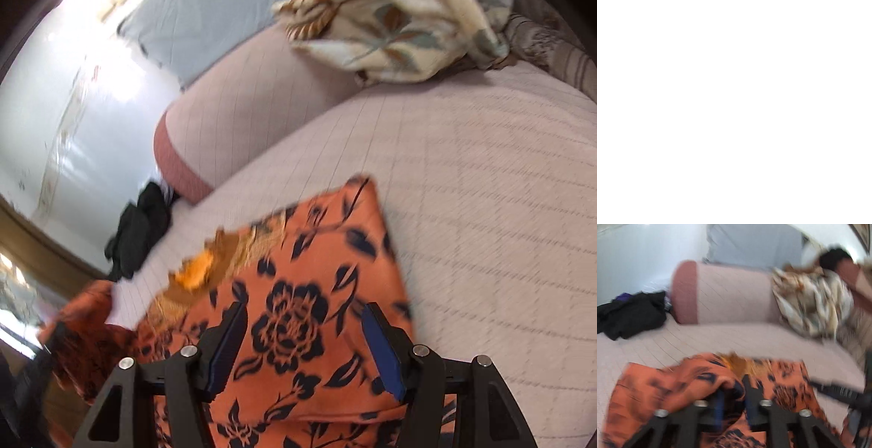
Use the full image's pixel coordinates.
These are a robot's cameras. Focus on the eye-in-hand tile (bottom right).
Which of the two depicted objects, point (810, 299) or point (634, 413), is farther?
point (810, 299)

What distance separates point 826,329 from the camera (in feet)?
1.472

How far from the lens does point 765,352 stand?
387 millimetres

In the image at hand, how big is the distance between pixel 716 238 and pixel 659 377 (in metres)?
0.596

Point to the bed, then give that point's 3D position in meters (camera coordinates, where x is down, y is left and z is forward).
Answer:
[752, 334], at (-0.005, -0.063, 0.454)

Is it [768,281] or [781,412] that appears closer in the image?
[781,412]

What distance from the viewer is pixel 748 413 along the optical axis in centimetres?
6.8

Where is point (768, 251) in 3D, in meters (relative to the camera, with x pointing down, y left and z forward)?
(-0.439, -0.178, 0.553)

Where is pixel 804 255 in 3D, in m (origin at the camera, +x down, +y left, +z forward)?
(-0.608, -0.524, 0.732)

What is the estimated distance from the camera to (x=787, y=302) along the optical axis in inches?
19.90

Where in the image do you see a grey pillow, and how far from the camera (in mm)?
[752,240], 507 mm

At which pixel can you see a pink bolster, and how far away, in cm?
[726, 293], 47.0 cm

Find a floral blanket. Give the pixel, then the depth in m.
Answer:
(812, 302), 0.456 m

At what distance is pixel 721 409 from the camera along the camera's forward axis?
0.231ft

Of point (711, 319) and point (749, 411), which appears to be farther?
point (711, 319)

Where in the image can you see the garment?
(671, 389)

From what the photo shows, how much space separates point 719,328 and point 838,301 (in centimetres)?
55.6

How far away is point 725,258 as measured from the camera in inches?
20.38

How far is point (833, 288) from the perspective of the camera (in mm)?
450

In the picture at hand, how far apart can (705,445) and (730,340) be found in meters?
0.303

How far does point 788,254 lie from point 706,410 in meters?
0.797

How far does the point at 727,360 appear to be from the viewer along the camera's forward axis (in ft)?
1.023
